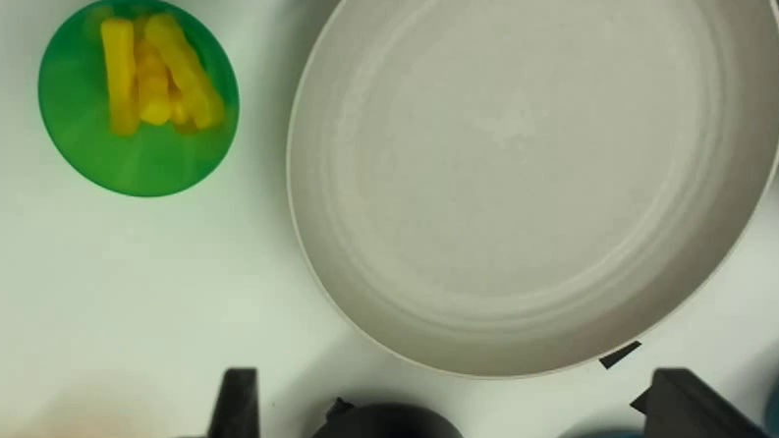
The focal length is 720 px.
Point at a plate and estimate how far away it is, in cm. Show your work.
Location: (539, 125)
Edge pixels: (288, 161), (776, 161)
Span in the image = 776 − 288 = 488 px
Actual span ≈ 24.3 cm
Distance = focal length × actual span ÷ span in the image = 720 × 24.3 ÷ 488 = 35.9 cm
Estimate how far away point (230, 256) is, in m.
0.401
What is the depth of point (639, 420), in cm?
47.0
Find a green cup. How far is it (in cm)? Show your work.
Location: (146, 164)
Edge pixels: (70, 164), (206, 28)
Span in the image = √((206 − 70)² + (164 − 28)²) = 192 px
Actual span ≈ 7.8 cm
Distance = focal length × actual span ÷ span in the image = 720 × 7.8 ÷ 192 = 29.2 cm
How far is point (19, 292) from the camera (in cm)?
40.0
